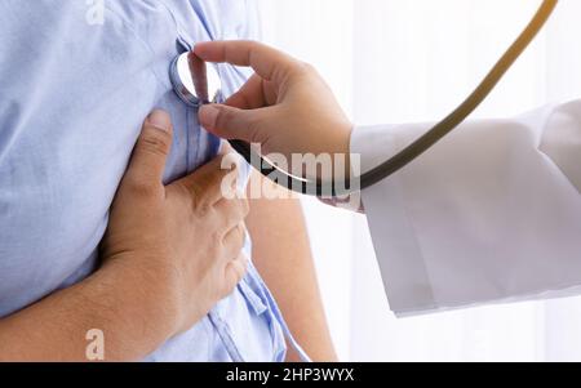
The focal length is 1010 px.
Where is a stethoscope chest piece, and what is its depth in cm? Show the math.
Position in the image: (195, 80)
Endpoints: (173, 59), (216, 102)
Apparent size = √((216 - 173)² + (102 - 59)²) = 61 px
Physical size ≈ 4.3 cm
Distance from the camera = focal length × physical size / apparent size = 1010 × 4.3 / 61 = 71.2 cm
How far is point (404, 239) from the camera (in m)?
0.730
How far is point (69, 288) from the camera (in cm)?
65.9
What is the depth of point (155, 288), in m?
0.698
